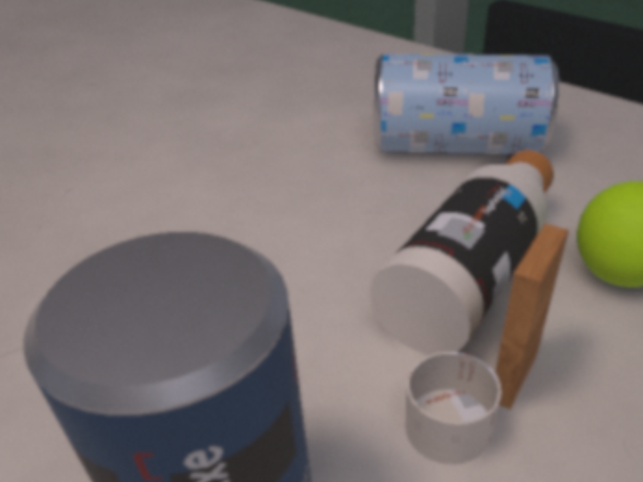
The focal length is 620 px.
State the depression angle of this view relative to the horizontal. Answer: approx. 36°
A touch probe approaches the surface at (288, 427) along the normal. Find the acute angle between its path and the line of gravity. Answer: approx. 90°
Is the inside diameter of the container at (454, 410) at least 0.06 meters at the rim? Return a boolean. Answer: false
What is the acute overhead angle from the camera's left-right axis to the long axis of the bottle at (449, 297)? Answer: approx. 55°
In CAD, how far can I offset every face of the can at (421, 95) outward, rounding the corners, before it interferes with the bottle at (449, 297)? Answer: approx. 0.04 meters
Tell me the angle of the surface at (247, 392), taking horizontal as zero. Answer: approx. 90°
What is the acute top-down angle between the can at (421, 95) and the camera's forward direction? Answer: approx. 81°
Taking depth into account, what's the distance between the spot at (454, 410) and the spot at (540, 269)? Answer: approx. 0.08 meters
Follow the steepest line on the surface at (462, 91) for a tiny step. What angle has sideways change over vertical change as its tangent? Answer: approx. 39°
